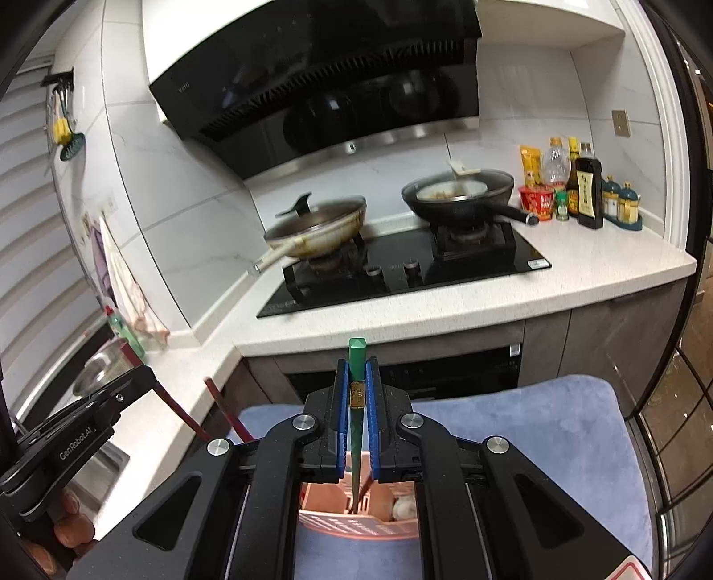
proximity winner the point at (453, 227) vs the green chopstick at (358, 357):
the green chopstick at (358, 357)
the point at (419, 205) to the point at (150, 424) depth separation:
23 cm
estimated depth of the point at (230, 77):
49 cm
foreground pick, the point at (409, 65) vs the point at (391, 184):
the point at (409, 65)
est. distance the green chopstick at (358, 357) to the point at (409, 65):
83 cm
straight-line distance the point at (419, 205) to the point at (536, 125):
65 cm
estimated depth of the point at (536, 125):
71 cm
